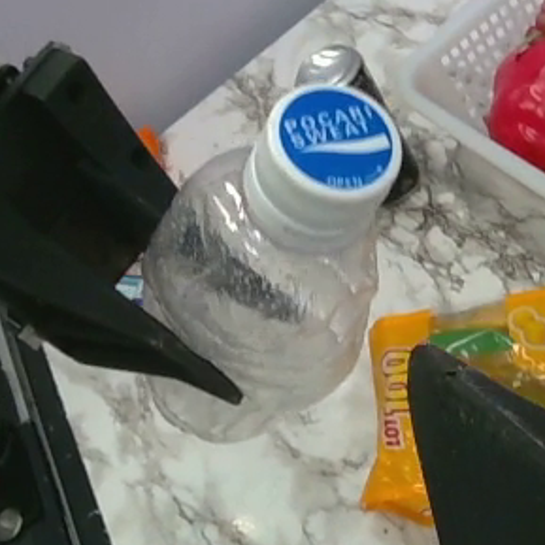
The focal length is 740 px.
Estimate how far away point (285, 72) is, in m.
0.841
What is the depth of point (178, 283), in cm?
23.3
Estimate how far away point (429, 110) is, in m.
0.555
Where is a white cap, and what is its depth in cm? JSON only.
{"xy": [321, 166], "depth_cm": 15.3}
